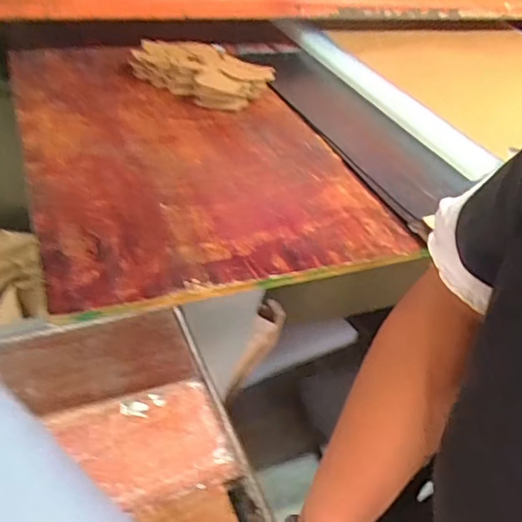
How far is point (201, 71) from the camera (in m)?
0.862
